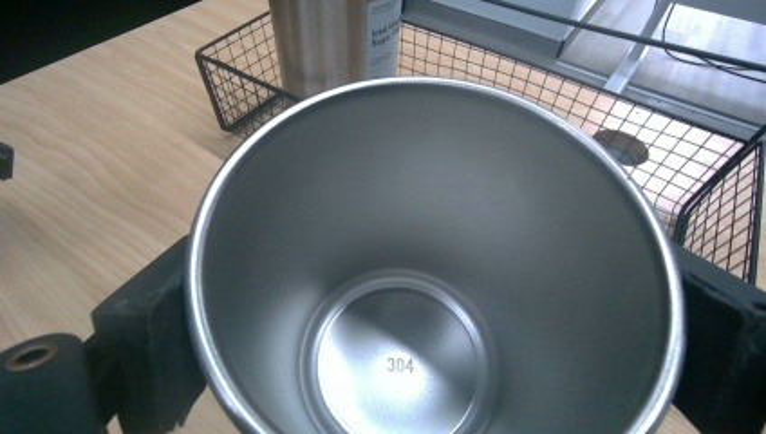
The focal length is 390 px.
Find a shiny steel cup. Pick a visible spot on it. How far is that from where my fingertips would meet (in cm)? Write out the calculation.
Where the fingertips would meet: at (413, 246), depth ≈ 11.2 cm
Shiny steel cup: at (434, 263), depth ≈ 11.1 cm
Forward = object depth - fingertip depth = 11.1 - 11.2 = -0.1 cm
Right of the fingertips ≈ 0.6 cm
Down from the fingertips ≈ 0.5 cm
Distance = sqrt(forward^2 + right^2 + down^2) = sqrt((-0.1)^2 + 0.6^2 + 0.5^2) = 0.8 cm
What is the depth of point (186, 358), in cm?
6.9
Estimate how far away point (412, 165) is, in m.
0.10
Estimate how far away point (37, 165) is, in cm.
33.2
